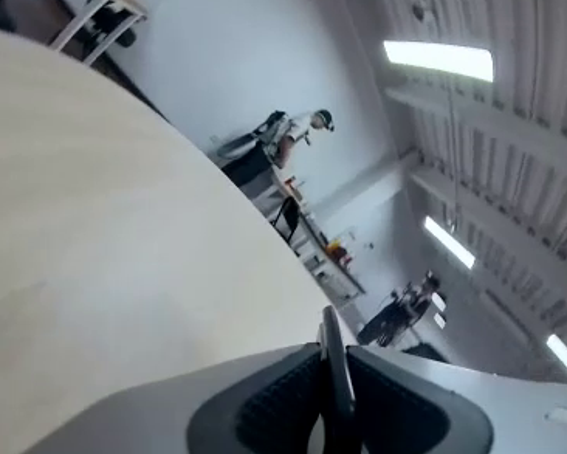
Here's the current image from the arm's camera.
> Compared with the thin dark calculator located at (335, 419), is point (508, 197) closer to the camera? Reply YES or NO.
NO
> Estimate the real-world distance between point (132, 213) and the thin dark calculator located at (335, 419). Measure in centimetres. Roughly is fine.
28 centimetres
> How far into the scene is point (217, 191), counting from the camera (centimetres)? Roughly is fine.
56 centimetres
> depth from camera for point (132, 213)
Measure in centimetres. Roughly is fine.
26 centimetres
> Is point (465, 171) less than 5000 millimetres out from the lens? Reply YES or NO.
YES
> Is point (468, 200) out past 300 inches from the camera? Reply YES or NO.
NO
